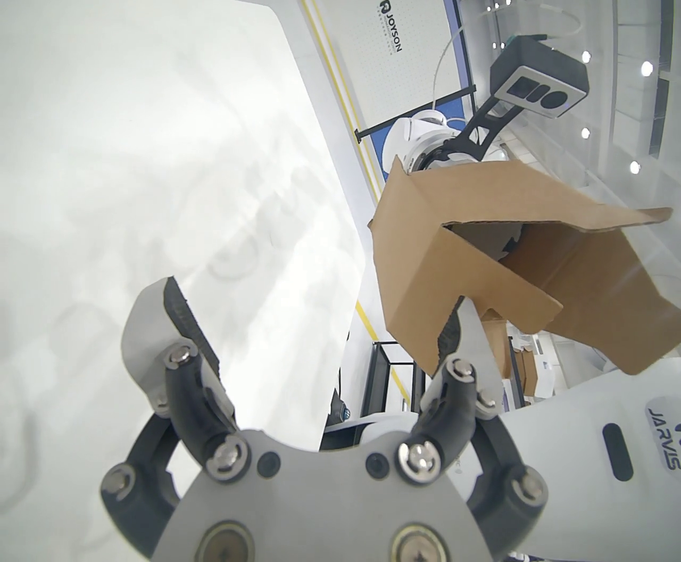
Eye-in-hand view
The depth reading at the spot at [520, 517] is 5 cm.
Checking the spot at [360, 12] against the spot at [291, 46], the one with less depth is the spot at [291, 46].
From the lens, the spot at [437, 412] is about 7 cm away.
